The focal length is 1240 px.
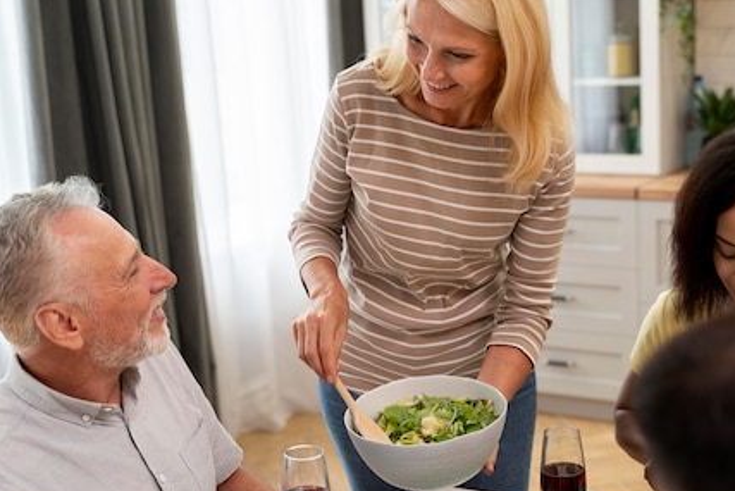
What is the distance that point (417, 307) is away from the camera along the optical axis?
228cm

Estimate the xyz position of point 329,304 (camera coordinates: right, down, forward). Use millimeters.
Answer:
(-65, 100, 2117)

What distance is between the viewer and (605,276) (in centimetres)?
435

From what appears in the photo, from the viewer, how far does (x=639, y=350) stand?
2.18m

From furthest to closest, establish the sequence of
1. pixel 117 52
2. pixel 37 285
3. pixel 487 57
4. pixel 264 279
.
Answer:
pixel 264 279
pixel 117 52
pixel 487 57
pixel 37 285

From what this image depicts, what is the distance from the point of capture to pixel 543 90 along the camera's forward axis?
7.05ft

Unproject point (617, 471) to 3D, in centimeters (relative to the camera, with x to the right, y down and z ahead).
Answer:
(82, 74, 401)

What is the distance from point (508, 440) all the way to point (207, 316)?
2.09 meters

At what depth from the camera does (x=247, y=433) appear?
4596 millimetres

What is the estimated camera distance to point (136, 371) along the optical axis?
1.88 m

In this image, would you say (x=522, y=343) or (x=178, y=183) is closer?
(x=522, y=343)

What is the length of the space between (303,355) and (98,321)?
0.42 m

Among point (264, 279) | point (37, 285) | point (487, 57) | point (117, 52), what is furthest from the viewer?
point (264, 279)

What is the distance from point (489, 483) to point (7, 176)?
190cm

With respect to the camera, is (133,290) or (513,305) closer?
(133,290)

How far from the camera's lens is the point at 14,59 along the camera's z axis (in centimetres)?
349

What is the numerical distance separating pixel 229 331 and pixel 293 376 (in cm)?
43

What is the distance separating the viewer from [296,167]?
467cm

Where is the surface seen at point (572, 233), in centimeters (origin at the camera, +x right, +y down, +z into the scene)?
(73, -4, 437)

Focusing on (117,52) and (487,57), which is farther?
(117,52)

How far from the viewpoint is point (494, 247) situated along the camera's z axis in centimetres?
226

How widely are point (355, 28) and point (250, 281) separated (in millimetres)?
1069

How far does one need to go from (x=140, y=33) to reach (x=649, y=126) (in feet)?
5.89
